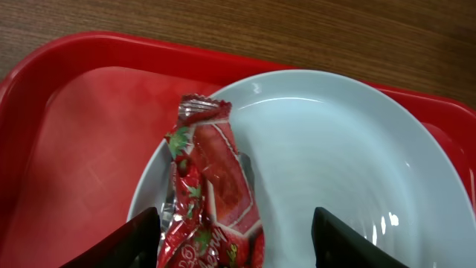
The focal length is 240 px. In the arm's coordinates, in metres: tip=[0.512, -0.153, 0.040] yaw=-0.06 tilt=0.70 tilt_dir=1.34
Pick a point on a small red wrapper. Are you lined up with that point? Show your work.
Small red wrapper: at (213, 235)
Spot straight below the gripper: (230, 215)
Offset right in the picture ≈ -0.007 m
Offset up in the picture ≈ -0.009 m
Picture right, in the arm's axes = (cos(yaw), sin(yaw)) = (cos(-0.06), sin(-0.06)) = (0.998, -0.060)
Picture up, in the arm's axes = (-sin(yaw), cos(yaw)) = (0.060, 0.998)
Move = offset right × picture right + offset up × picture up = -0.007 × (0.998, -0.060) + (-0.009) × (0.060, 0.998) = (-0.008, -0.009) m
New position = tip + move = (0.512, -0.153) + (-0.008, -0.009) = (0.504, -0.162) m
Distance to move = √((-0.008)² + (-0.009)²) = 0.012 m
Lined up (within 0.02 m)? 0.012 < 0.02, so yes
